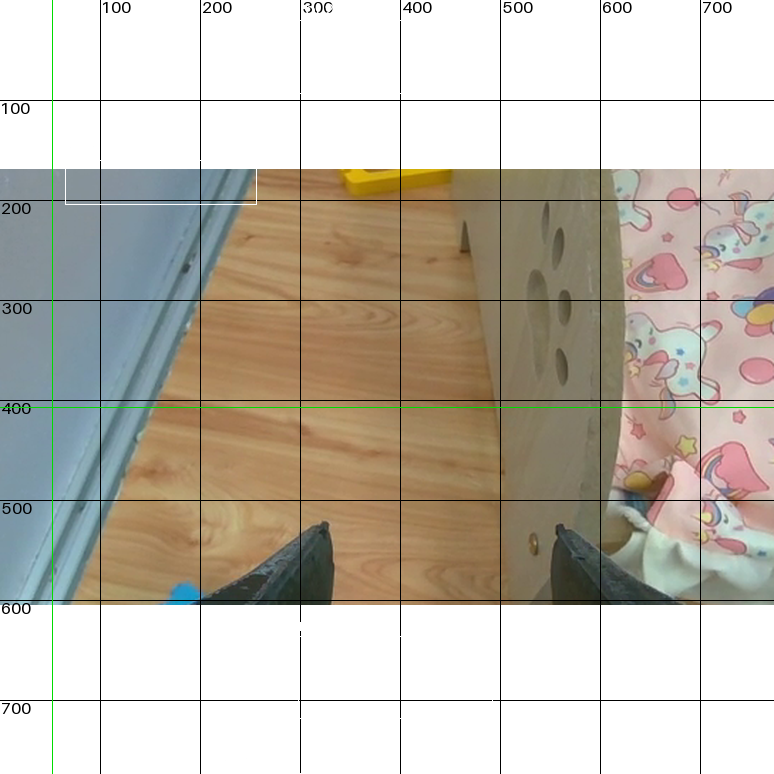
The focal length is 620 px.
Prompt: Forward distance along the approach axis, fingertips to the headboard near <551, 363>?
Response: Estimated 12.0 centimeters.

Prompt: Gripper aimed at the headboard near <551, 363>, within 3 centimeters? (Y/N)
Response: N

